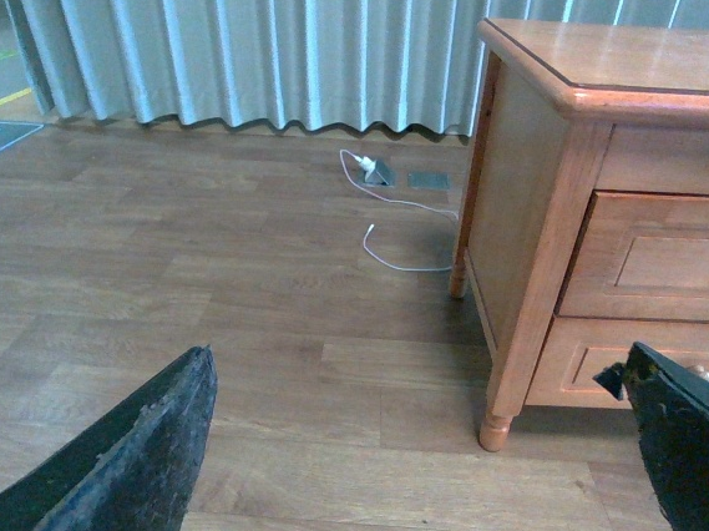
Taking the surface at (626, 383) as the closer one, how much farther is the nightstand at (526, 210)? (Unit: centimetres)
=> 44.4 centimetres
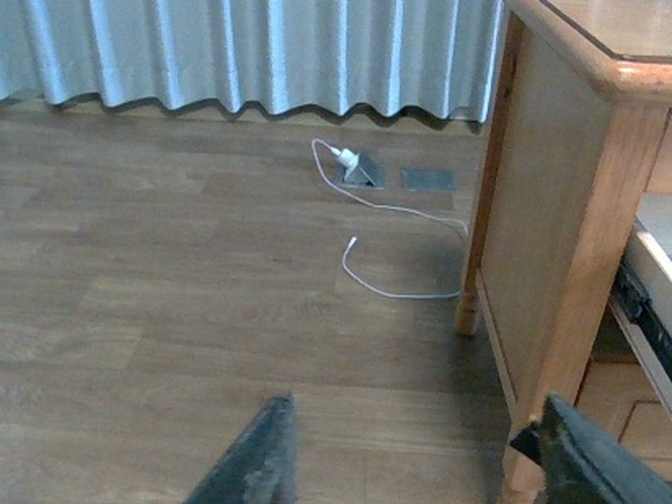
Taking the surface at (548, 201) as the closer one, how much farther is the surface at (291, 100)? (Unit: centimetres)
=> 122.9 centimetres
